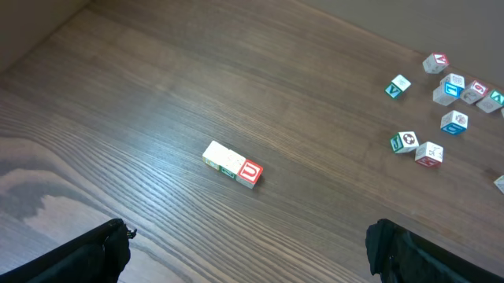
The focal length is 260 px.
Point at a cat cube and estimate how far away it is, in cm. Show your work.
Position in the image: (453, 120)
Edges: (450, 132), (458, 112)
Span in pixels = √((458 - 450)² + (132 - 112)²) = 22 px
Real span ≈ 4.0 cm
Depth = focal length · real span / span in pixels = 260 · 4.0 / 22 = 47.3 cm
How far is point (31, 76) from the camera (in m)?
0.44
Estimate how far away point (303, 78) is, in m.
0.51
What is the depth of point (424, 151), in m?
0.44
